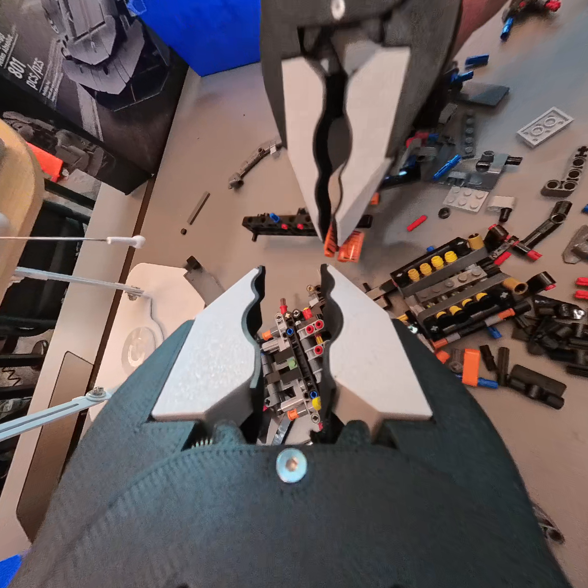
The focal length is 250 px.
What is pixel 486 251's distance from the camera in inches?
6.01

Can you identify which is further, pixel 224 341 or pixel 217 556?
pixel 224 341

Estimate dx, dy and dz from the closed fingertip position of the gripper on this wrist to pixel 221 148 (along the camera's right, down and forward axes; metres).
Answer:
(-0.097, -0.179, 0.178)

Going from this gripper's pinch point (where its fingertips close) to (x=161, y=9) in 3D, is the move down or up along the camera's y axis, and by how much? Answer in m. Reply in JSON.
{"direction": "up", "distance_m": 0.322}

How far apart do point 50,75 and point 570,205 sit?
50.1 centimetres

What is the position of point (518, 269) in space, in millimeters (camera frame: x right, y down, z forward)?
(149, -17, 164)

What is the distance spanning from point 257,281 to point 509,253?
0.168 metres

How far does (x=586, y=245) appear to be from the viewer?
14.5cm

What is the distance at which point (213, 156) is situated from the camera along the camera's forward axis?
0.335 m

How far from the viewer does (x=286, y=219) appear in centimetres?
20.6

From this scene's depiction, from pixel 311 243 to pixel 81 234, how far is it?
3.999 feet

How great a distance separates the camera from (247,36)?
0.298 meters

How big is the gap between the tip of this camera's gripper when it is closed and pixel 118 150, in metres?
0.367

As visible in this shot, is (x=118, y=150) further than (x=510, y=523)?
Yes

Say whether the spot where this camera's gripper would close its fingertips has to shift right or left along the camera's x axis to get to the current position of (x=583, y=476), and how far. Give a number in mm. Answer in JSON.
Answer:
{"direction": "right", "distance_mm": 156}

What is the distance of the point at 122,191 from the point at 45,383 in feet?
1.143

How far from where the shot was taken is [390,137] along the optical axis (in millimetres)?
120

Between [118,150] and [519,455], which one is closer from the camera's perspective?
[519,455]

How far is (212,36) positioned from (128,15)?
131 millimetres

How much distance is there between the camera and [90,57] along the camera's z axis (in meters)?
0.305

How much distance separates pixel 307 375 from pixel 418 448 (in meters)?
0.123

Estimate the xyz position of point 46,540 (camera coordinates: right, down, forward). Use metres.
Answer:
(-0.043, 0.043, 0.043)

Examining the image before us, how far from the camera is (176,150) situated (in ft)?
1.243

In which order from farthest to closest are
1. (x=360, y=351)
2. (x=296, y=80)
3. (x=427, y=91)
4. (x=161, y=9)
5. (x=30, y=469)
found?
(x=30, y=469) → (x=161, y=9) → (x=296, y=80) → (x=427, y=91) → (x=360, y=351)

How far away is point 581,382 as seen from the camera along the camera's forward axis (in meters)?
0.141

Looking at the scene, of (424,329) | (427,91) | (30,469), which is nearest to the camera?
(427,91)

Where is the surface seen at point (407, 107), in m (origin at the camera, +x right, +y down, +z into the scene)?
(0.051, -0.084, 0.110)
